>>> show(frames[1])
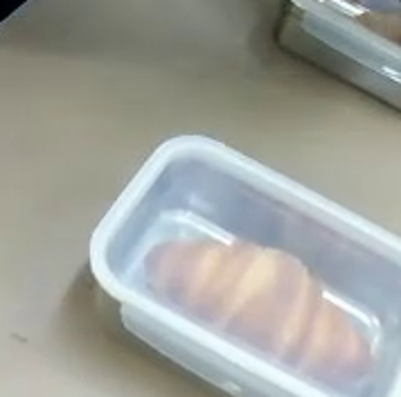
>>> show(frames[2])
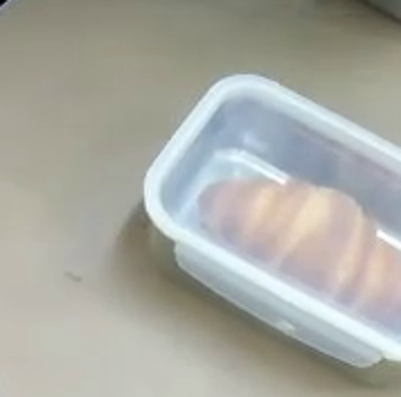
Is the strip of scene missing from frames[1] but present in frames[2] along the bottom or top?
bottom
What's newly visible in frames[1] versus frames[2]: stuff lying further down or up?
up
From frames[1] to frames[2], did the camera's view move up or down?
down
